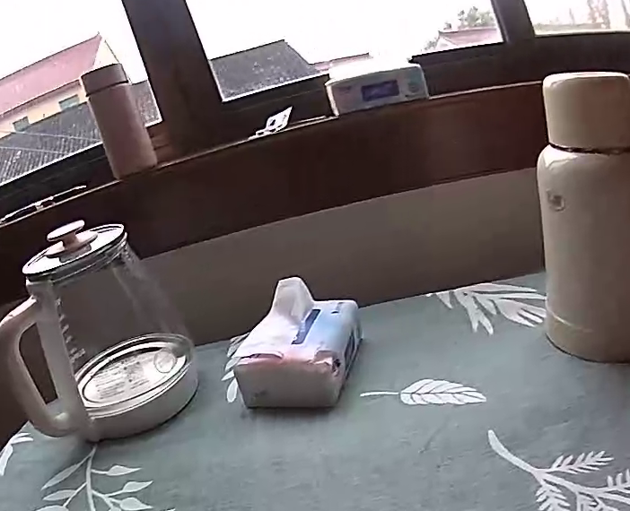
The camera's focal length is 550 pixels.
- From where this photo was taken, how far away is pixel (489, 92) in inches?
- 27.7 inches
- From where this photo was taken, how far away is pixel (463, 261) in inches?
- 29.8 inches
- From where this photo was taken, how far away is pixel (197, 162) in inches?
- 28.4 inches
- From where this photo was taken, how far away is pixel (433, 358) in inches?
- 20.3 inches
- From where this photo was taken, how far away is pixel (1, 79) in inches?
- 32.3 inches
